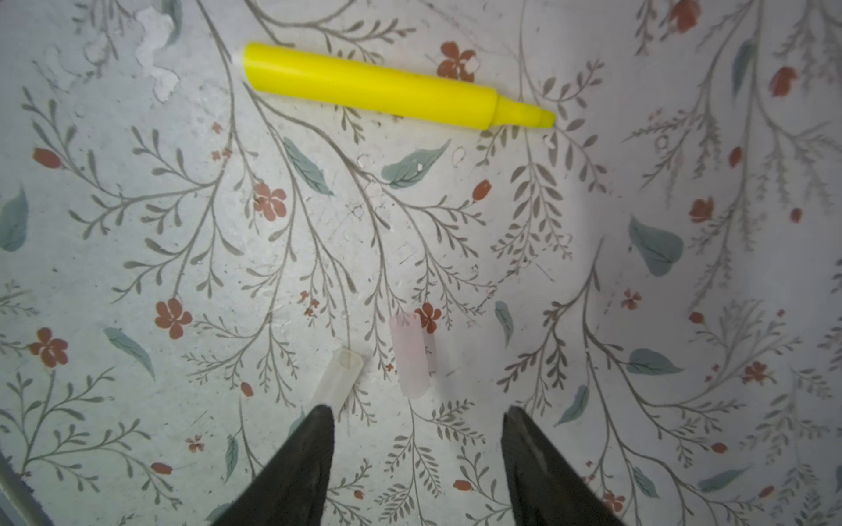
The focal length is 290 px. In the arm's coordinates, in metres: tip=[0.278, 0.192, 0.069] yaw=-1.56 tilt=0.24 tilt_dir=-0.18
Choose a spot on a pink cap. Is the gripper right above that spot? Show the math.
Pink cap: at (410, 355)
Going straight down, the gripper lands at: (410, 340)
Error right in the image ≈ 0.000 m
Error up in the image ≈ -0.007 m
Image right, in the arm's axes = (cos(yaw), sin(yaw)) = (cos(-1.56), sin(-1.56)) = (0.011, -1.000)
Image up, in the arm's axes = (-sin(yaw), cos(yaw)) = (1.000, 0.011)
Move = error right × image right + error up × image up = 0.000 × (0.011, -1.000) + (-0.007) × (1.000, 0.011) = (-0.007, 0.000) m
Target = tip + move = (0.278, 0.192) + (-0.007, 0.000) = (0.271, 0.192) m
Length of the move = √((-0.007)² + 0.000²) = 0.007 m
Lined up (within 0.02 m)? 0.007 < 0.02, so yes
